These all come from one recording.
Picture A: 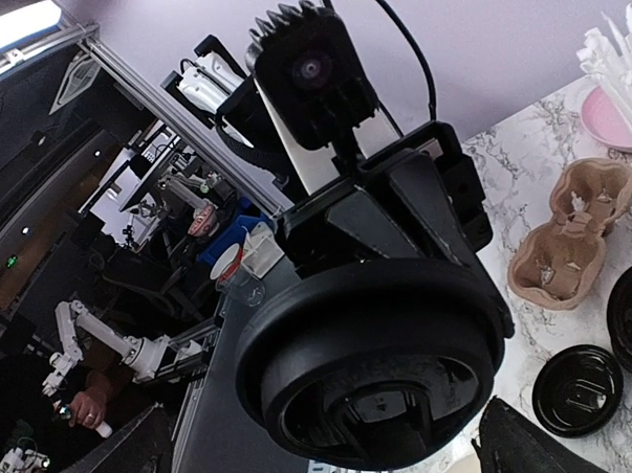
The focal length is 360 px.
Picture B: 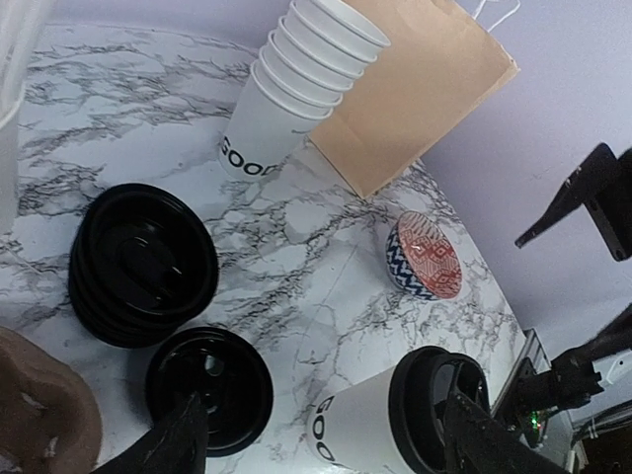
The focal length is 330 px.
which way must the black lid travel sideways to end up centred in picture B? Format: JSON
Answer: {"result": "right"}
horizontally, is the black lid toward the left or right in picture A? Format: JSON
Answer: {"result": "right"}
